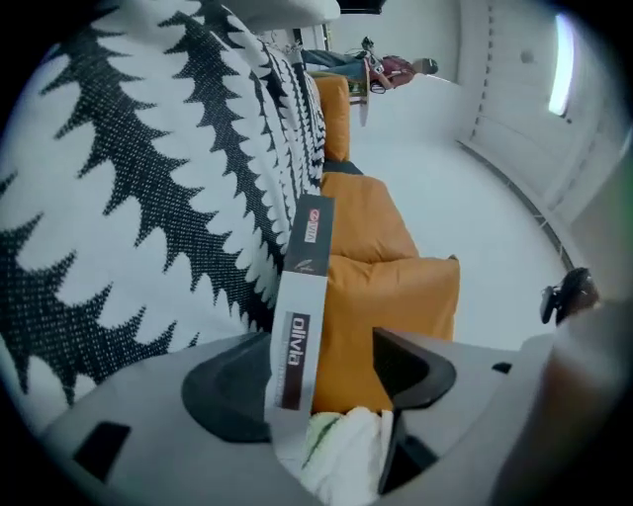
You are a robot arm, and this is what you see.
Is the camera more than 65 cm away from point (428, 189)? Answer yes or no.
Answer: Yes
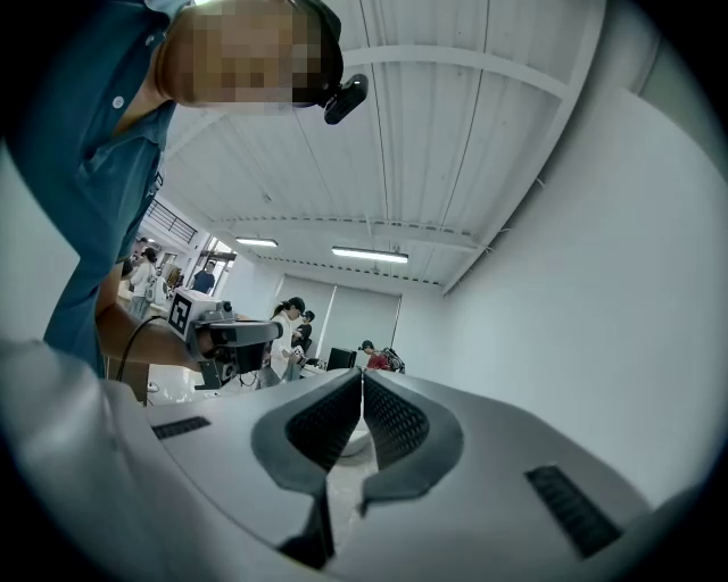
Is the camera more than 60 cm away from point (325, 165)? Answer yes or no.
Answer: Yes
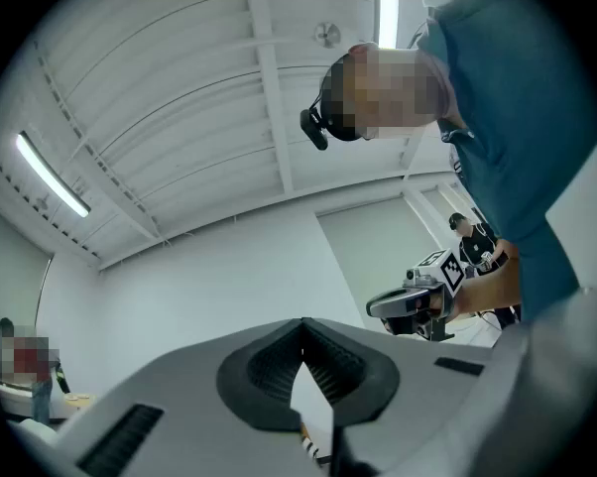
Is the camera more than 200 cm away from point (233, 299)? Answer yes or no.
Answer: No
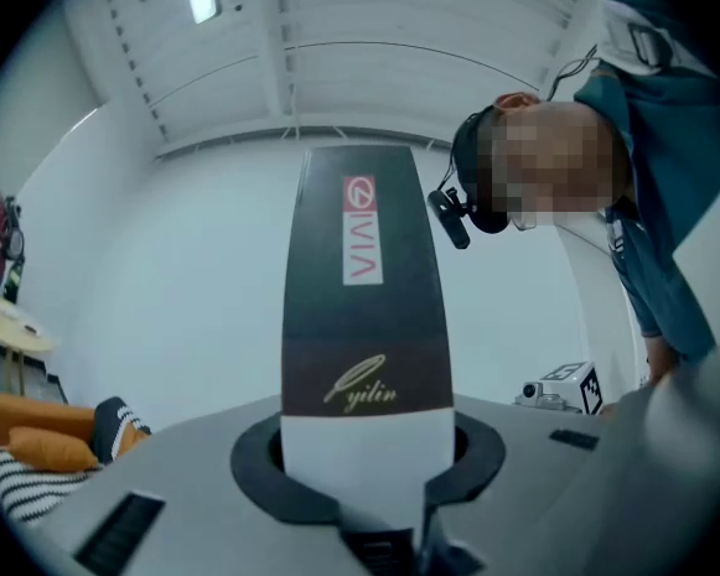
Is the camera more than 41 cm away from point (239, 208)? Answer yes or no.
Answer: Yes
